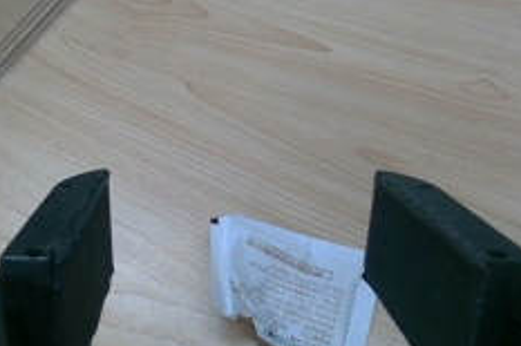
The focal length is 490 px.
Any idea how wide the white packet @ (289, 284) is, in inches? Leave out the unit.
2.4
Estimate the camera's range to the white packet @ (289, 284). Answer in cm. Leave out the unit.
18.0
